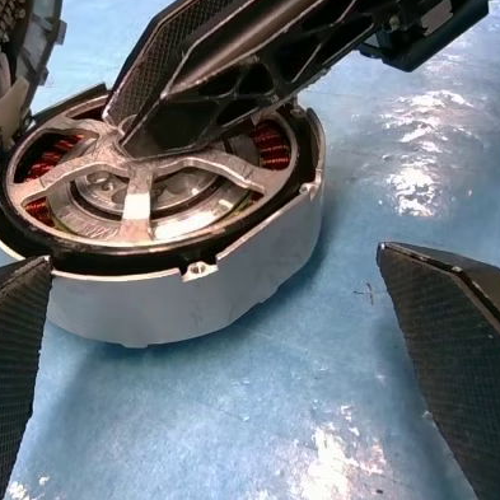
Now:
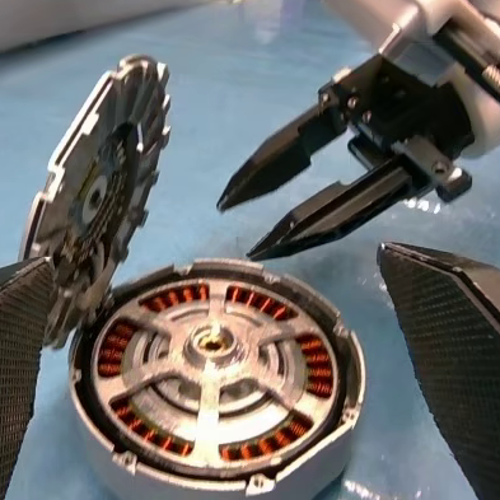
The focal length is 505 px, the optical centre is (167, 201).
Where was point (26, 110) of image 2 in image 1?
out of view
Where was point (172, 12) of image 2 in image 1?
out of view
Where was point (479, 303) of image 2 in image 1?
on the gripper
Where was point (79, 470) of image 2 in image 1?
hidden
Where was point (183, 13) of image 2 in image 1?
out of view
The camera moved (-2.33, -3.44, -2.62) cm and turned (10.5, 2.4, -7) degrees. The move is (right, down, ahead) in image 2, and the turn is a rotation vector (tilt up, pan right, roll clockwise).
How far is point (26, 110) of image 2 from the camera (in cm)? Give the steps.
Same point in image 1: out of view, so can't triangulate
Estimated depth ≈ 44.0 cm
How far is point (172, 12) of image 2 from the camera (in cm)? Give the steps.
Same point in image 1: out of view, so can't triangulate
Estimated depth ≈ 75.0 cm
